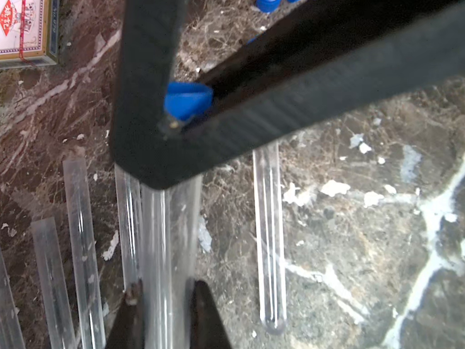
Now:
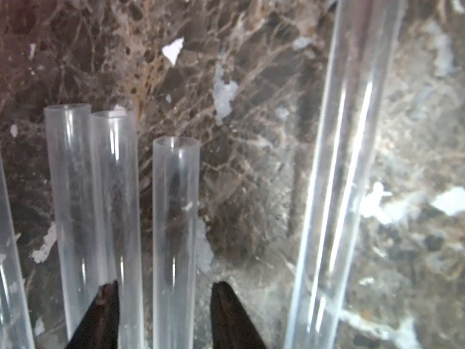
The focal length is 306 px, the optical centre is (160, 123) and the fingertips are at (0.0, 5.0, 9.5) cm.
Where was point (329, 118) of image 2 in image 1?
[258, 150]
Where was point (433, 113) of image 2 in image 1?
[308, 143]
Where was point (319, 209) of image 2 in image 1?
[263, 202]
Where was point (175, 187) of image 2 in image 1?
[186, 200]
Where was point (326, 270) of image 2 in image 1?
[274, 239]
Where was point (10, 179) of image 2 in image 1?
[92, 206]
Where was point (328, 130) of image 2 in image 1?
[259, 157]
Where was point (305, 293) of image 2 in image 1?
[266, 256]
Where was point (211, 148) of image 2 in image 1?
[203, 174]
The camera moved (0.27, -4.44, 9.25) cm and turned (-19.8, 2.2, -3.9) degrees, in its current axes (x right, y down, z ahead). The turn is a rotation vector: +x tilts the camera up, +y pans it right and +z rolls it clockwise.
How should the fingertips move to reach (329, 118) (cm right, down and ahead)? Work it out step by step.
Same point in image 1: (258, 150)
Lens distortion: small
Without the rotation = (258, 150) rotated by (19.8, -2.2, 3.9) degrees = (249, 49)
Shift in x = 249 - 329 = -80 px
Pixels from centre = 249 - 160 = 89 px
Depth = (focal length · move right - pixels from centre · move ahead) / shift = (306 · 0.27 - 89 · 9.25) / (-80) = (82.62 - 823.25) / (-80) = -740.63 / (-80) = 9.3 cm
Right of the camera = (x - centre x) · depth / focal length = (329 - 160) · 9.3 / 306 = 5.1 cm
Down from the camera = (y - centre y) · depth / focal length = (118 - 123) · 9.3 / 306 = -0.2 cm
Offset = (right, down, depth) - fingertips = (5.1, -0.2, 9.3) - (0.0, 5.0, 9.5) = (5.1, -5.2, -0.2) cm
If I closed now, would that point be between the fingertips? no
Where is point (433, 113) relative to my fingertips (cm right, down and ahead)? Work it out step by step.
Same point in image 1: (308, 143)
Lens distortion: small
Without the rotation = (308, 143) rotated by (19.8, -2.2, 3.9) degrees = (300, 46)
Shift in x = 300 - 433 = -133 px
Pixels from centre = 300 - 160 = 140 px
Depth = (focal length · move right - pixels from centre · move ahead) / shift = (306 · 0.27 - 140 · 9.25) / (-133) = (82.62 - 1295) / (-133) = -1212.38 / (-133) = 9.1 cm
Right of the camera = (x - centre x) · depth / focal length = (433 - 160) · 9.1 / 306 = 8.1 cm
Down from the camera = (y - centre y) · depth / focal length = (113 - 123) · 9.1 / 306 = -0.3 cm
Offset = (right, down, depth) - fingertips = (8.1, -0.3, 9.1) - (0.0, 5.0, 9.5) = (8.1, -5.3, -0.4) cm
If I closed now, would that point be between the fingertips? no
